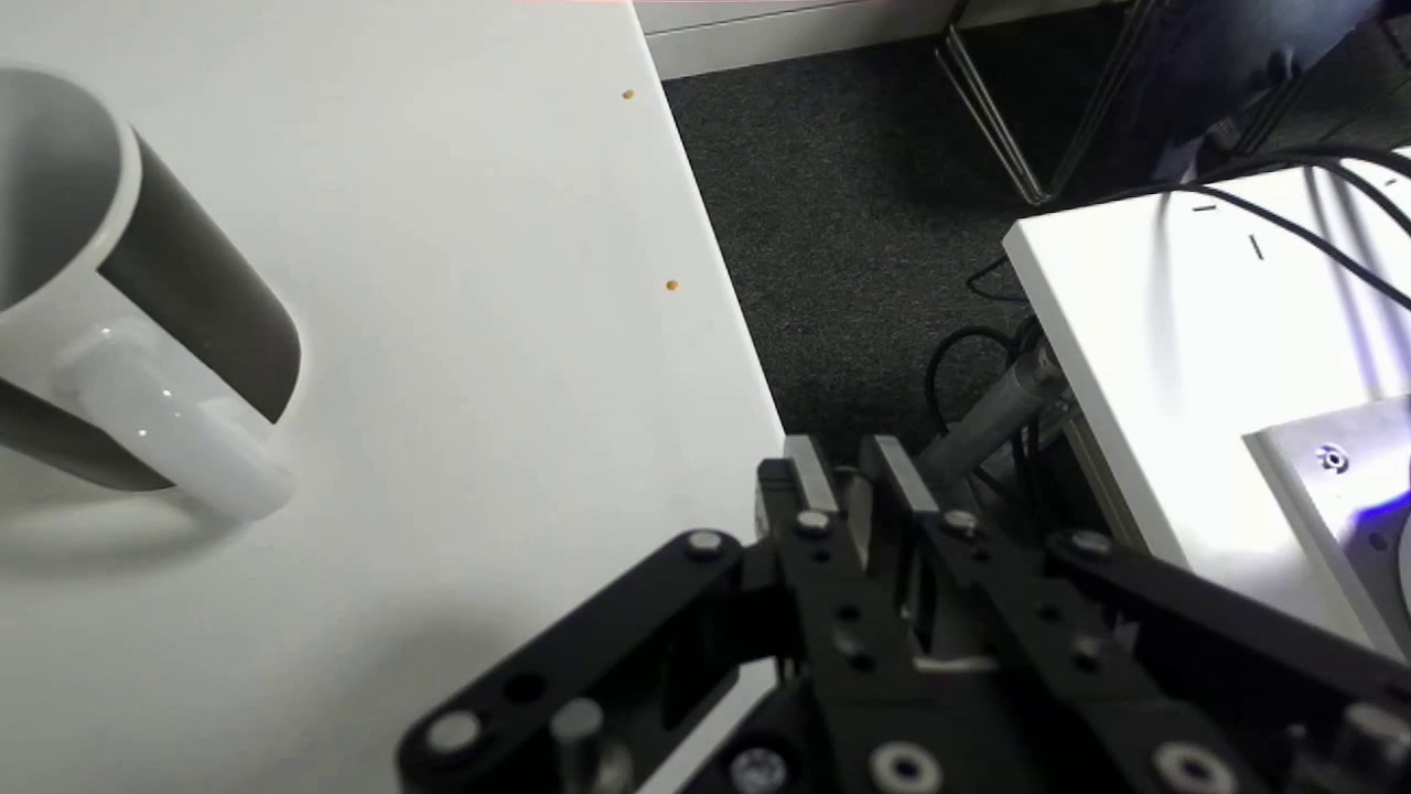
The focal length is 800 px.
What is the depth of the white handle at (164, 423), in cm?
20.3
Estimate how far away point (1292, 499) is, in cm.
45.5
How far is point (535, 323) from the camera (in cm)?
29.8
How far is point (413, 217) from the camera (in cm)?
31.5
